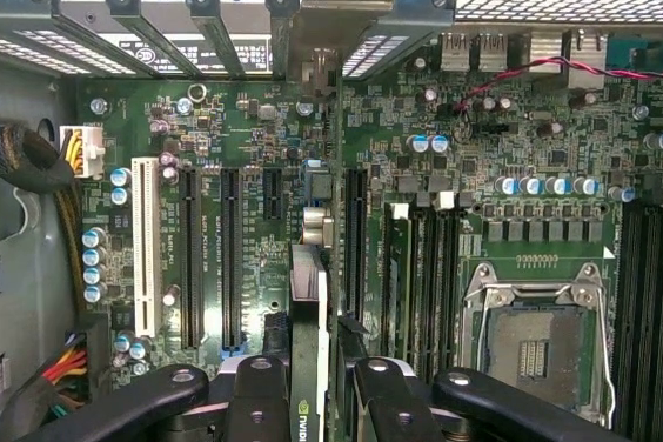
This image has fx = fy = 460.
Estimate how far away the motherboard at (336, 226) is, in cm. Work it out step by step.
Actual size ≈ 27.4 cm
Opposite edges: (83, 206), (620, 250)
Apparent size = √((620 − 83)² + (250 − 206)²) = 539 px
Depth = focal length × actual size / apparent size = 460 × 27.4 / 539 = 23.4 cm
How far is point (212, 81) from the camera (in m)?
0.23
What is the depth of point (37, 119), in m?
0.20
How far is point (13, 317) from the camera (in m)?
0.18
